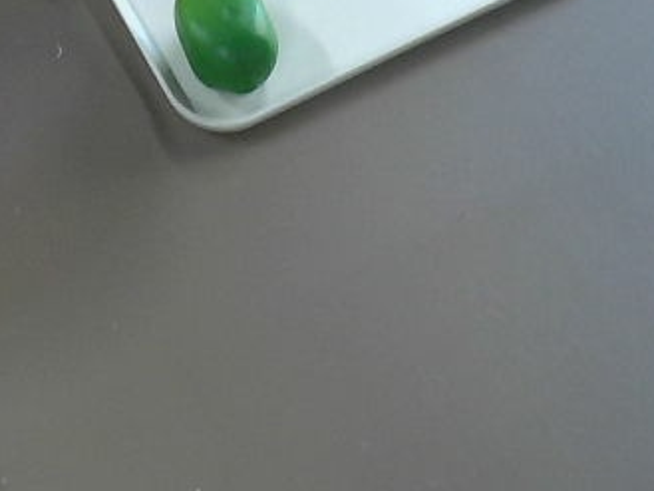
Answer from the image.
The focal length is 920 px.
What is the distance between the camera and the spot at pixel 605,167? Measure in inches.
20.1
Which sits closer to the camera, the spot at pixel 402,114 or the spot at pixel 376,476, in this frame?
spot at pixel 376,476
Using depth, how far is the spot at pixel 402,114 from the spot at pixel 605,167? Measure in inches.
4.5
